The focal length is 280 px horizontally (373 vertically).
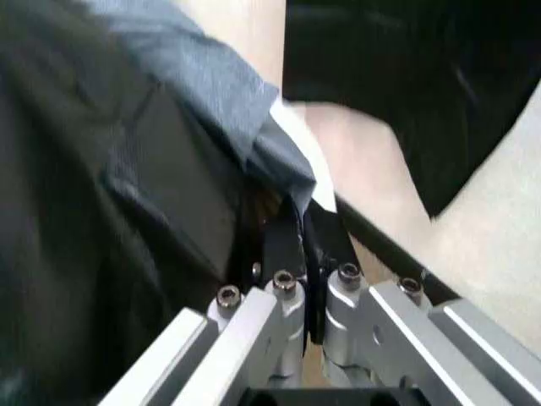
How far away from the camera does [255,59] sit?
1.754 feet

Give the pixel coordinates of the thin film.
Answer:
(127, 212)

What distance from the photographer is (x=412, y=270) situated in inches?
20.30

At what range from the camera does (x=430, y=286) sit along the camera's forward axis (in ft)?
1.632
